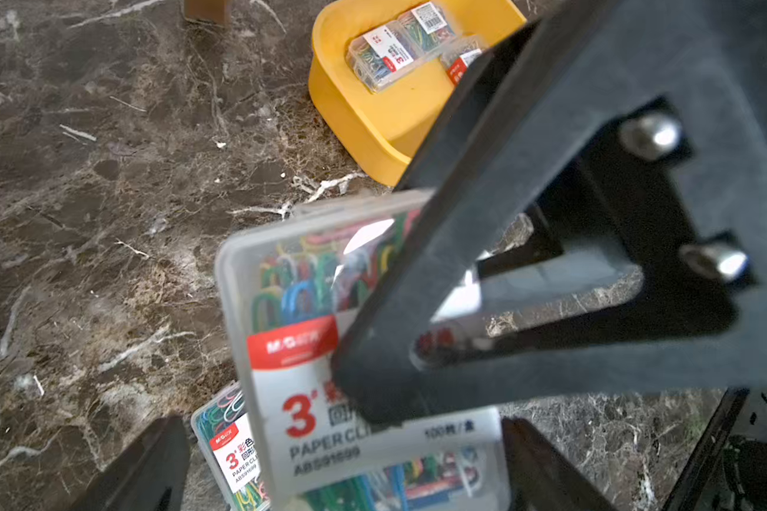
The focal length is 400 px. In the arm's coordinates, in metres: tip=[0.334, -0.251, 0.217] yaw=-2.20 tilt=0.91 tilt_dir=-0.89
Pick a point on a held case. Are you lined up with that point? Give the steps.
Held case: pixel (329, 349)
Going straight down, the gripper lands at: (340, 435)
Error right in the image ~ -0.011 m
Error up in the image ~ 0.017 m
Image right, in the arm's axes = (cos(yaw), sin(yaw)) = (cos(-2.20), sin(-2.20)) = (-0.589, -0.808)
Image up, in the arm's axes = (-sin(yaw), cos(yaw)) = (0.808, -0.589)
Move = error right * image right + error up * image up = -0.011 * (-0.589, -0.808) + 0.017 * (0.808, -0.589) = (0.020, -0.001) m
New position = tip + move = (0.334, -0.251) + (0.020, -0.001) = (0.354, -0.252) m
Distance to move = sqrt(0.020**2 + (-0.001)**2) = 0.02002 m
Lined up (within 0.02 m)? 0.02002 >= 0.02, so no
